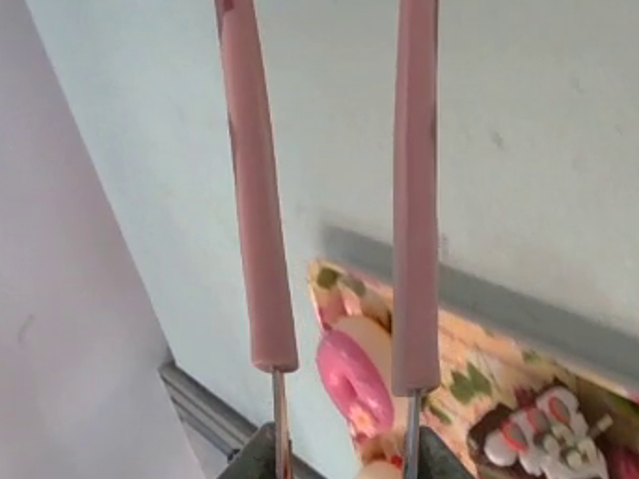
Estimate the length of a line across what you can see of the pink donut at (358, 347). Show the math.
True size ≈ 6.5 cm
Edges: (347, 317), (367, 436)
Size in pixels = √((367 - 347)² + (436 - 317)²) = 121 px
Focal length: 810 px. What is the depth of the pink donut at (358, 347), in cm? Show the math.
Depth = focal length × true size / size in pixels = 810 × 6.5 / 121 = 43.5 cm
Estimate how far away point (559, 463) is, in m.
0.301
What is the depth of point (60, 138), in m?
0.813
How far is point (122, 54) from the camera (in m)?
0.572
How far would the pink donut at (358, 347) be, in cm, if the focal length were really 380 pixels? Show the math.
Depth = focal length × true size / size in pixels = 380 × 6.5 / 121 = 20.4 cm
